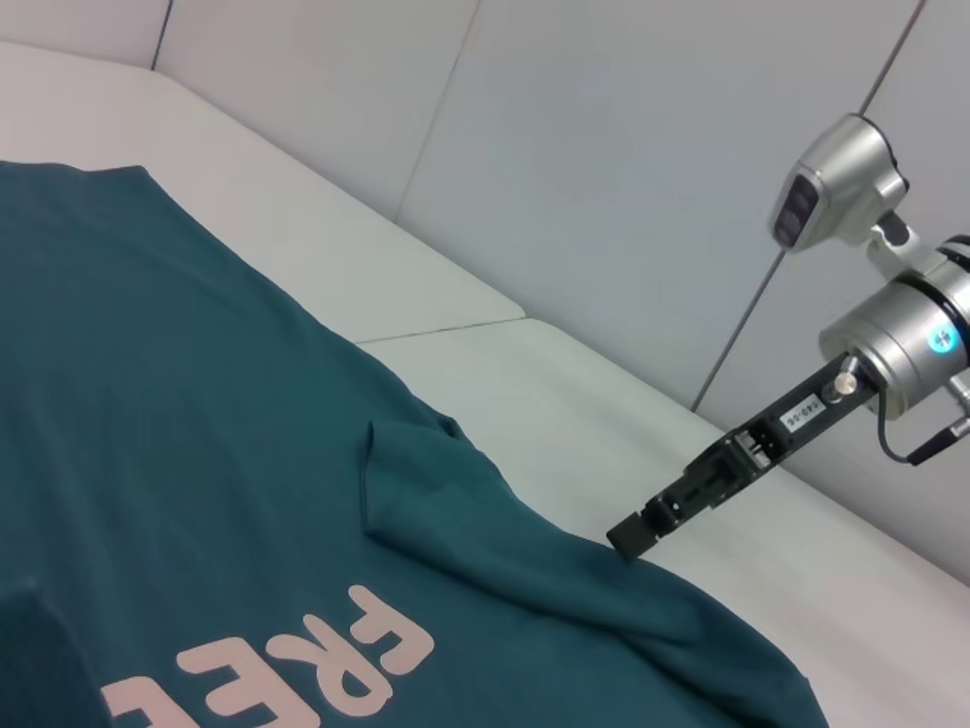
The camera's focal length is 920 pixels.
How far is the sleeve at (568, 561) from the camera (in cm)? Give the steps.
Physical size ~ 25.6 cm
Edges: (367, 459), (807, 682)
Size in pixels = sqrt((807 - 367)**2 + (682 - 459)**2) = 493 px
Distance = focal length * physical size / size in pixels = 920 * 25.6 / 493 = 47.8 cm
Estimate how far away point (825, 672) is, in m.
0.54
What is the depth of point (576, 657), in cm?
44.3
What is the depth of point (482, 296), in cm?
90.2
